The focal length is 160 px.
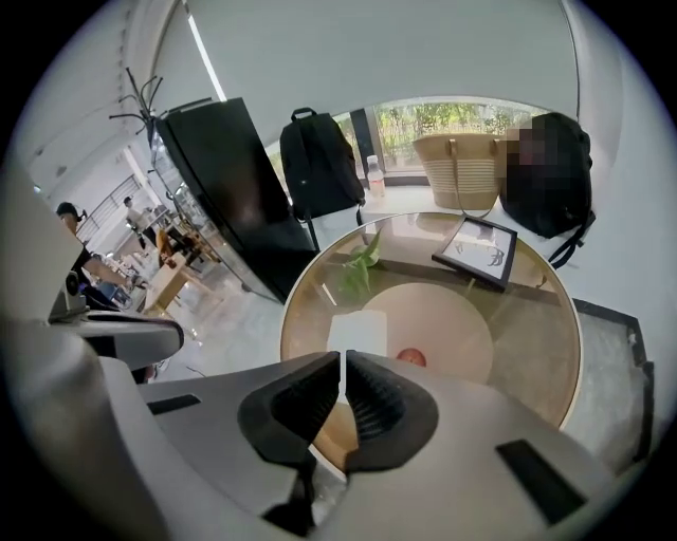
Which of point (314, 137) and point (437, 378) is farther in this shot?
point (314, 137)

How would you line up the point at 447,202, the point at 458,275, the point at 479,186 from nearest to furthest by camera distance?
the point at 458,275, the point at 479,186, the point at 447,202

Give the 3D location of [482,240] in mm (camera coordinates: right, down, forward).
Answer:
(337, -75, 305)

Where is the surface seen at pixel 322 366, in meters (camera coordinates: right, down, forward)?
(-0.011, 0.056, 0.087)

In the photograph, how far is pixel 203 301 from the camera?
1.378 metres

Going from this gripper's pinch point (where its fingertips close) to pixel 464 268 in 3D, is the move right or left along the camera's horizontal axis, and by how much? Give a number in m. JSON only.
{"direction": "right", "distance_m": 0.256}

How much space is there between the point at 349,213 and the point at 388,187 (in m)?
0.300

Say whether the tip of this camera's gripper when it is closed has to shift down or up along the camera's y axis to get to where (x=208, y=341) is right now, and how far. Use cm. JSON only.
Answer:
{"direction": "down", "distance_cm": 49.2}

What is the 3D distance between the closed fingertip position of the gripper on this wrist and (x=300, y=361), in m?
0.025

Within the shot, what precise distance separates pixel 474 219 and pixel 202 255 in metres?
3.443

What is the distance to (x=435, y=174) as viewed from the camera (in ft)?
1.624

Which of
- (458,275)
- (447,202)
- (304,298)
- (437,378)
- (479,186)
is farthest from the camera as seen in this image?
(447,202)

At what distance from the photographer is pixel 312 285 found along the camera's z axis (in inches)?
15.53

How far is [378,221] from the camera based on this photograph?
1.592ft

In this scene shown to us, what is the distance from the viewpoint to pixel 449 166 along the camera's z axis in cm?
42.9

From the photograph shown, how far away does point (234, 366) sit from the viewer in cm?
79.6

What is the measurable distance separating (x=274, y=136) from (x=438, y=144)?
93.7 cm

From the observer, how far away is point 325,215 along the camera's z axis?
30.96 inches

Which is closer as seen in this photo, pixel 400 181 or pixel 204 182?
pixel 204 182

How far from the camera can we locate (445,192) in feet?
1.666

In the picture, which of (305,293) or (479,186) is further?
(479,186)

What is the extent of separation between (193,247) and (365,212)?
3.040 meters

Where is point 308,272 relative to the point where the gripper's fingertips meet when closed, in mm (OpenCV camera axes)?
(-77, -53, 302)

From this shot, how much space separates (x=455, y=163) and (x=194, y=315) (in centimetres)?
223.4

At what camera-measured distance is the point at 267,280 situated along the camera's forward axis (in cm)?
82.3

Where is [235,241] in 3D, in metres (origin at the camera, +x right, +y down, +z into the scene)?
(-0.471, -0.137, 0.637)

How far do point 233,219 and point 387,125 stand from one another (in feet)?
2.990
